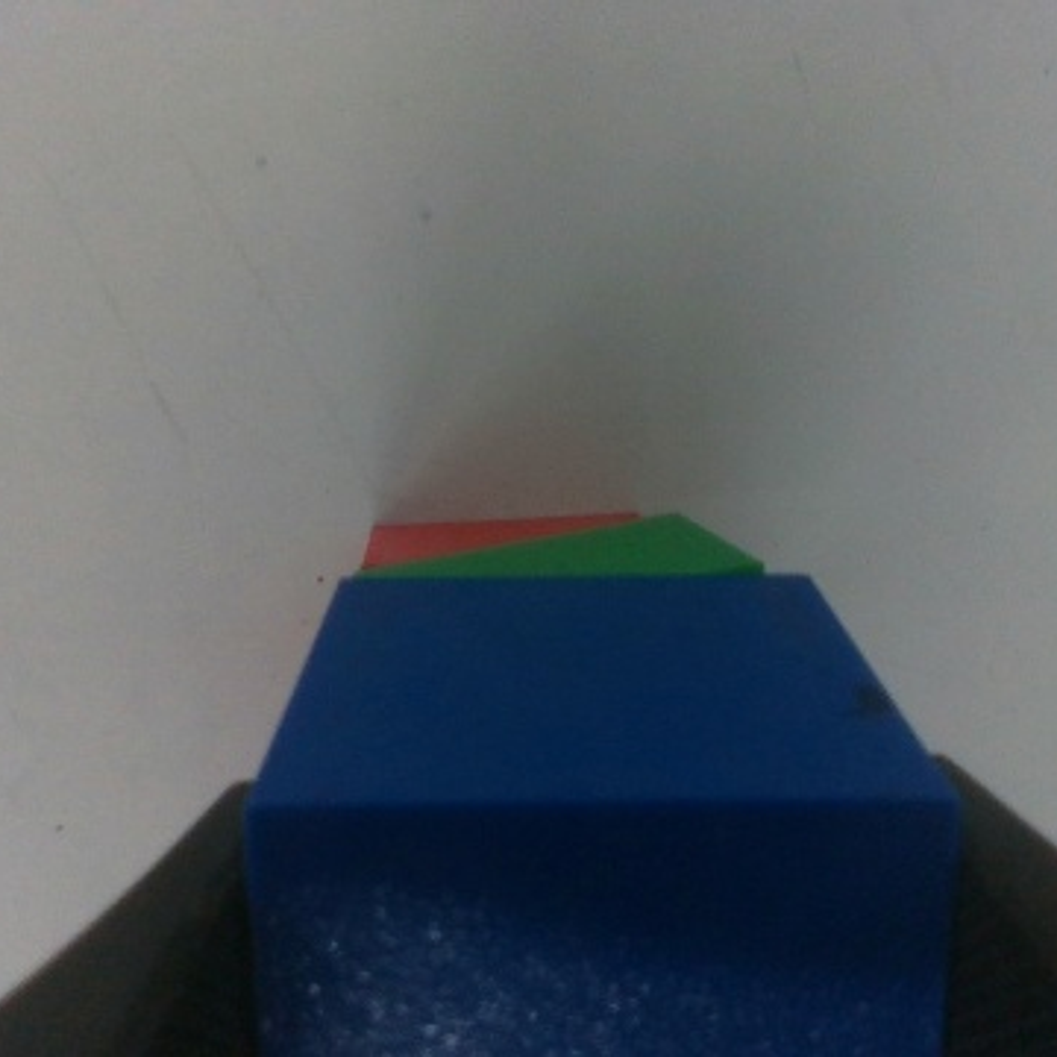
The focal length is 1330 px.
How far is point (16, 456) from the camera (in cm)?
23.2
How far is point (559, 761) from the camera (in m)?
0.11
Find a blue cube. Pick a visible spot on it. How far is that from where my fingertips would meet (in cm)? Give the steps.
Where the fingertips would meet: pixel (592, 875), depth: about 11.9 cm
Blue cube: pixel (603, 808), depth: about 9.9 cm
Ahead = object depth - fingertip depth = 9.9 - 11.9 = -2.0 cm
Right of the fingertips: about 0.0 cm
Down from the fingertips: about -1.0 cm
Distance = sqrt(ahead^2 + right^2 + down^2) = sqrt((-2.0)^2 + 0.0^2 + (-1.0)^2) = 2.2 cm
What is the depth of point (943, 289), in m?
0.25
